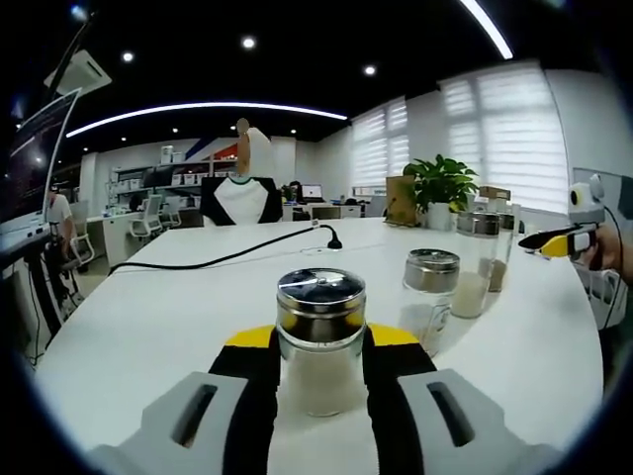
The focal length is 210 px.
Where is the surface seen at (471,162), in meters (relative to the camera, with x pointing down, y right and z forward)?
(-0.865, 1.769, 1.925)

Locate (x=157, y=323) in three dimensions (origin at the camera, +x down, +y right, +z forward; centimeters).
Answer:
(9.8, -18.6, 16.1)

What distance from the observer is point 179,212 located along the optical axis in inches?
144.57

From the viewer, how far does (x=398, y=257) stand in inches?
17.60

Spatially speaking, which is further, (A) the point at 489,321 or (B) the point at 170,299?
(B) the point at 170,299

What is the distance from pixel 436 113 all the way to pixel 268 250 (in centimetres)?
295.2

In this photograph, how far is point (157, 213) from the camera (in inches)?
89.67

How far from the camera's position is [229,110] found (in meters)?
3.626

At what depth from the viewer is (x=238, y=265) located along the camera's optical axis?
14.87 inches

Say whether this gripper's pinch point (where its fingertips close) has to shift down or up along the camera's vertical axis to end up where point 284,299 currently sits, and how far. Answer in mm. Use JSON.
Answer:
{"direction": "up", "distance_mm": 22}

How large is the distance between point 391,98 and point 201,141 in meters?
4.387

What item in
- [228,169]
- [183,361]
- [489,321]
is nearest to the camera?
[183,361]

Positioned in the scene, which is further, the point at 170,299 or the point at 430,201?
the point at 430,201

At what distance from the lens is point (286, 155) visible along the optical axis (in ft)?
16.369

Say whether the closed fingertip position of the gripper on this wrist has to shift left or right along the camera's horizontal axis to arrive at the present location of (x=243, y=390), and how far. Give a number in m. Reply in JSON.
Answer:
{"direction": "left", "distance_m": 0.023}

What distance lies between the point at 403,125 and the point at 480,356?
3496 mm

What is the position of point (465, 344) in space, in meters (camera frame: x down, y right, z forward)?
(0.105, 0.135, 0.144)

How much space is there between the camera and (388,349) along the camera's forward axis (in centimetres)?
7.6

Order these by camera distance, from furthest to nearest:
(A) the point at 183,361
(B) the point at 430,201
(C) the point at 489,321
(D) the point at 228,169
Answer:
(D) the point at 228,169 > (B) the point at 430,201 > (C) the point at 489,321 > (A) the point at 183,361

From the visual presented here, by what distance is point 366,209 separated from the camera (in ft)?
11.805

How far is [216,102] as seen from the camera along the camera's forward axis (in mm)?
2660

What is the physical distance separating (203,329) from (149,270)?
25.5cm

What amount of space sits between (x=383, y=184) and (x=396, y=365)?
3.691 metres

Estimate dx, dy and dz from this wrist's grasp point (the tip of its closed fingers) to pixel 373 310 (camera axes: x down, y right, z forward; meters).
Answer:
(0.038, 0.061, 0.106)

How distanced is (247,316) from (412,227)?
35.09 inches

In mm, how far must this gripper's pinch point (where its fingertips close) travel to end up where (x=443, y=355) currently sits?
122

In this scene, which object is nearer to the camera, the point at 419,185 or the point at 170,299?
the point at 170,299
